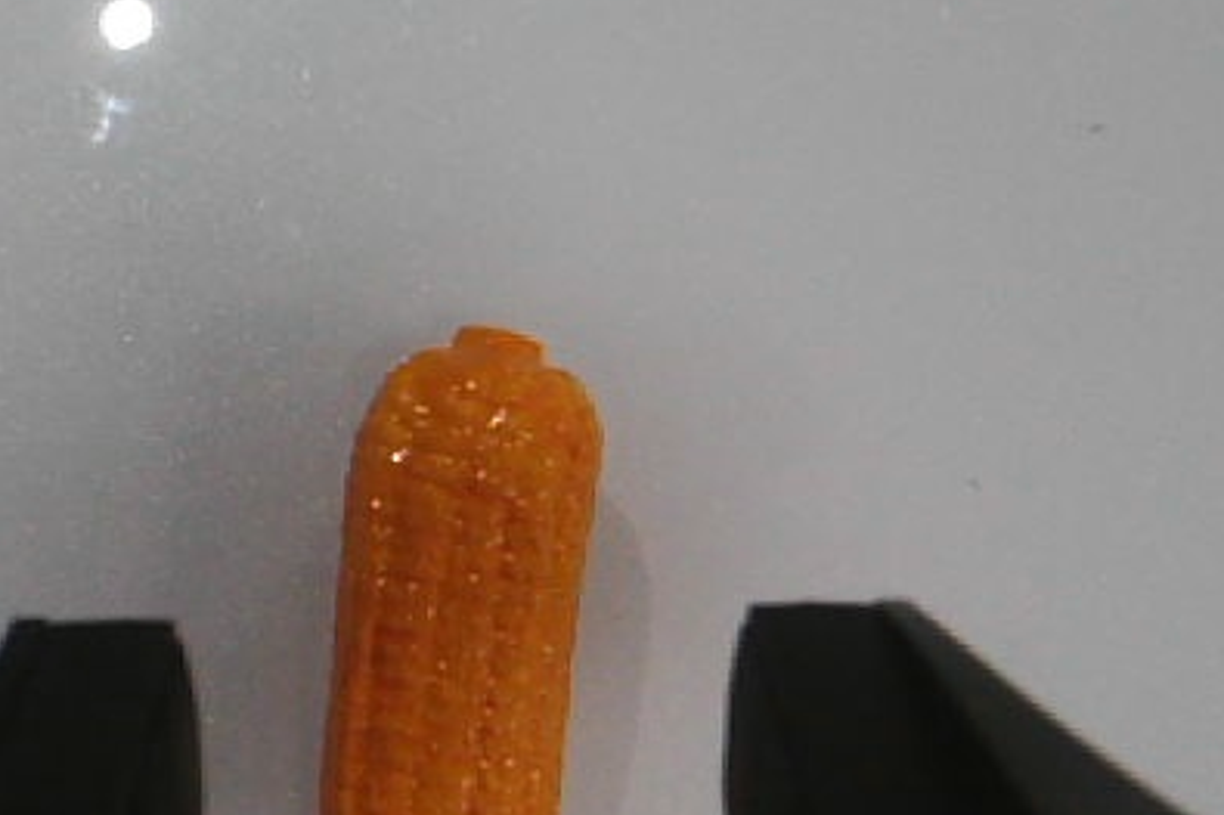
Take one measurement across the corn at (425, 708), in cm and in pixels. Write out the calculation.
Real size ≈ 4.1 cm
Edges: (329, 698), (569, 725)
Size in pixels = √((569 − 329)² + (725 − 698)²) = 242 px
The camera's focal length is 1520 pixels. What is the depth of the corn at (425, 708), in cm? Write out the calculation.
Depth = focal length × real size ÷ size in pixels = 1520 × 4.1 ÷ 242 = 25.8 cm
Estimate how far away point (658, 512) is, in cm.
30.2
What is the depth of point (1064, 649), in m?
0.29
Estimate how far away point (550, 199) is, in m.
0.32
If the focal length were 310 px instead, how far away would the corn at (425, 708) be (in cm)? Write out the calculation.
Depth = focal length × real size ÷ size in pixels = 310 × 4.1 ÷ 242 = 5.3 cm
